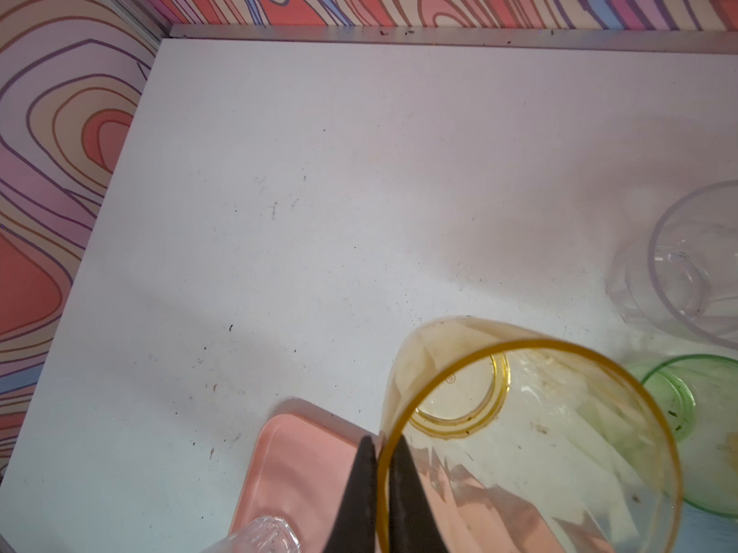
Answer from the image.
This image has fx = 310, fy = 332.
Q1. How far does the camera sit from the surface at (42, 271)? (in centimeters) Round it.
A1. 49 cm

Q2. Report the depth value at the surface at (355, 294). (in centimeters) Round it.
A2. 32 cm

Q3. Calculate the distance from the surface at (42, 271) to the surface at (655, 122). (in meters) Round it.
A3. 0.79 m

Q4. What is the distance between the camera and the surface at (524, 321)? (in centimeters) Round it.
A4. 26 cm

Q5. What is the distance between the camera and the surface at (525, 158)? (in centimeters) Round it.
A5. 29 cm

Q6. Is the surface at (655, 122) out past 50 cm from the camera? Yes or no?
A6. no

